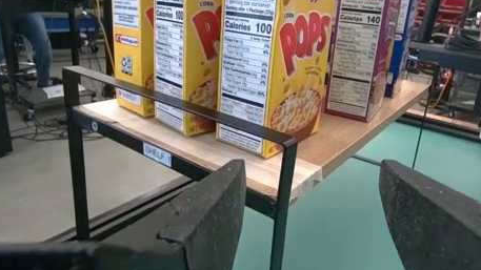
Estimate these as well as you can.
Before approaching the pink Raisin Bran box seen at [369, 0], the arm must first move 6 centimetres right and 5 centimetres up.
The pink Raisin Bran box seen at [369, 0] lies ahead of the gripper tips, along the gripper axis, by 20 centimetres.
